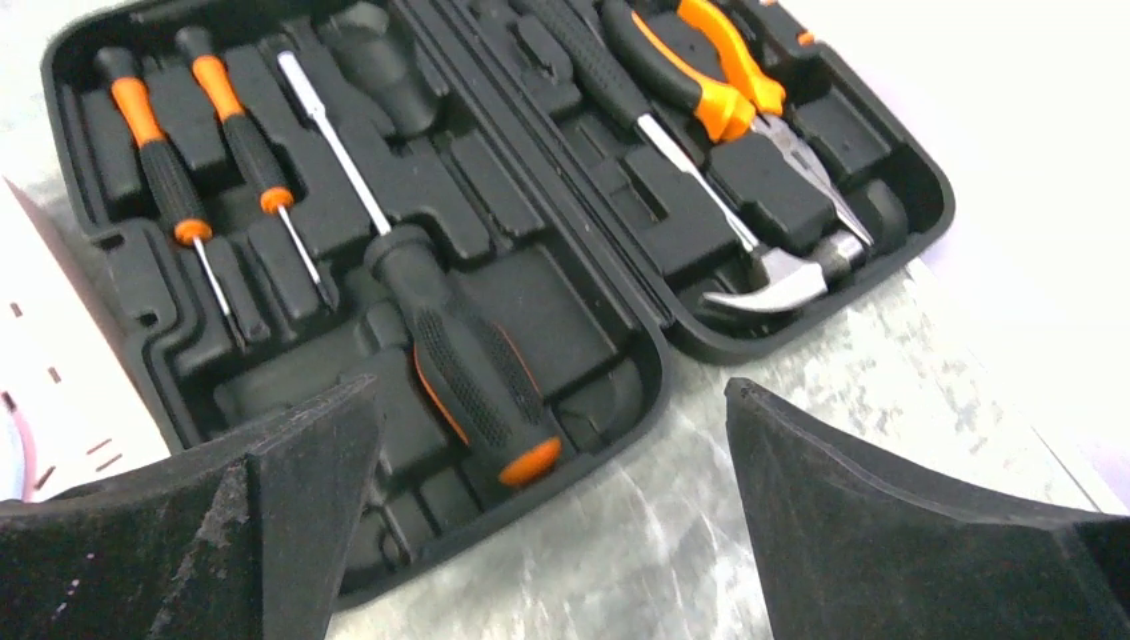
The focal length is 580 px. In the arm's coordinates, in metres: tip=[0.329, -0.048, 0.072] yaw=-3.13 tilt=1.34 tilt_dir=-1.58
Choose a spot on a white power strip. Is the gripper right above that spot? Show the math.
White power strip: pixel (64, 380)
Spot straight below the gripper: (549, 425)
Gap right in the image ≈ -0.147 m
Gap up in the image ≈ 0.011 m
Image right, in the arm's axes = (cos(yaw), sin(yaw)) = (cos(-3.13), sin(-3.13)) = (-1.000, -0.012)
Image up, in the arm's axes = (-sin(yaw), cos(yaw)) = (0.012, -1.000)
Move = gap right · image right + gap up · image up = -0.147 · (-1.000, -0.012) + 0.011 · (0.012, -1.000) = (0.147, -0.009) m
Goal = tip + move = (0.329, -0.048) + (0.147, -0.009) = (0.476, -0.057) m
Length of the move = √(0.147² + (-0.009)²) = 0.147 m
Lined up (within 0.02 m)? 0.147 ≥ 0.02, so no
